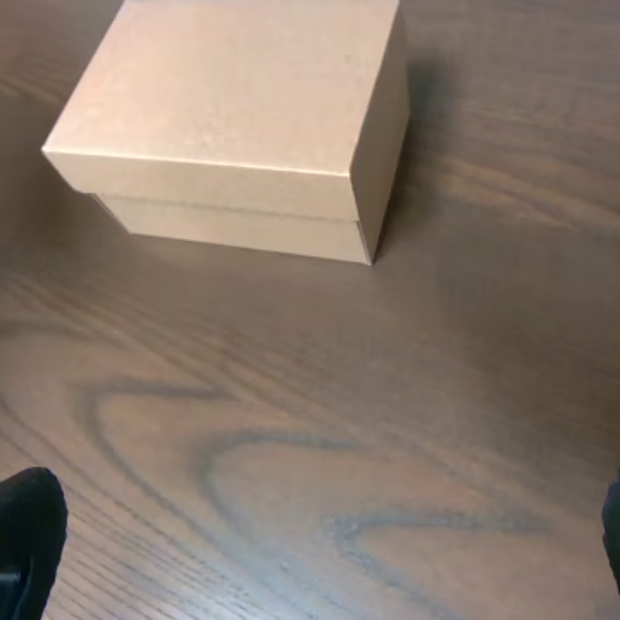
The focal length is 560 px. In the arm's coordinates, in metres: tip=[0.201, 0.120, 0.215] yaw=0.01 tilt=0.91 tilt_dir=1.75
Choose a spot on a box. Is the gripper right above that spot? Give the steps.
Box: pixel (233, 123)
Spot straight below the gripper: (419, 563)
Gap right in the image ≈ -0.079 m
Gap up in the image ≈ 0.216 m
Image right, in the arm's axes = (cos(yaw), sin(yaw)) = (cos(0.01), sin(0.01)) = (1.000, 0.010)
Image up, in the arm's axes = (-sin(yaw), cos(yaw)) = (-0.010, 1.000)
Move = gap right × image right + gap up × image up = -0.079 × (1.000, 0.010) + 0.216 × (-0.010, 1.000) = (-0.081, 0.215) m
New position = tip + move = (0.201, 0.120) + (-0.081, 0.215) = (0.120, 0.335) m
Distance to move = √((-0.081)² + 0.215²) = 0.230 m
Lined up (within 0.02 m)? 0.230 ≥ 0.02, so no
